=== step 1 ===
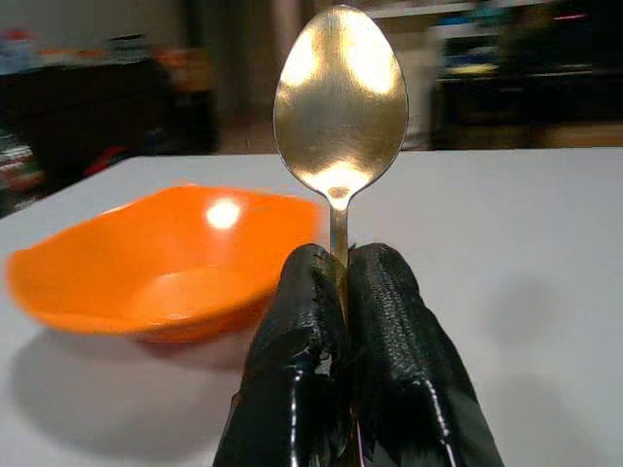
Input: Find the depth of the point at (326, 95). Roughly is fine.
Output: Around 5 in.
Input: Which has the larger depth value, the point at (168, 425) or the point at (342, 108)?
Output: The point at (168, 425), it's more distant.
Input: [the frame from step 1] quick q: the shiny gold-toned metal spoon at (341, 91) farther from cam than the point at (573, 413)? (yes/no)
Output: No
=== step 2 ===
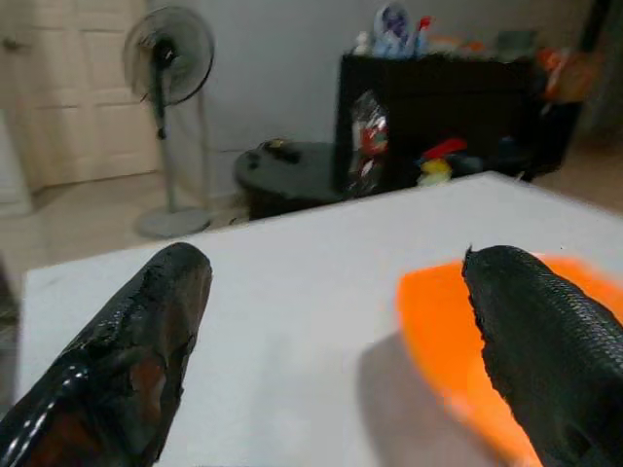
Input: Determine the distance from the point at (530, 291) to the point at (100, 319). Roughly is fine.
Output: I get 3 in.
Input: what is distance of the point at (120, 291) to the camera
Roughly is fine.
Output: 3 in from the camera.
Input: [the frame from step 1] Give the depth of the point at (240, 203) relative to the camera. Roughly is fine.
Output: Around 12 in.
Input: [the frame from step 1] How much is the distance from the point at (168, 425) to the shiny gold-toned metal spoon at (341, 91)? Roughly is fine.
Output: They're about 7 in apart.
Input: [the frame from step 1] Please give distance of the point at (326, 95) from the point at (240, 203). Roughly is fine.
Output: About 8 in.
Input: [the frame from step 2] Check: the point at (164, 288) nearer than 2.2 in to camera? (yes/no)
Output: No
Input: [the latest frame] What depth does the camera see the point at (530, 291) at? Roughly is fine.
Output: Its depth is about 3 in.
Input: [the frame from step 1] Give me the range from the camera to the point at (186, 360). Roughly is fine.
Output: The depth is 9 in.
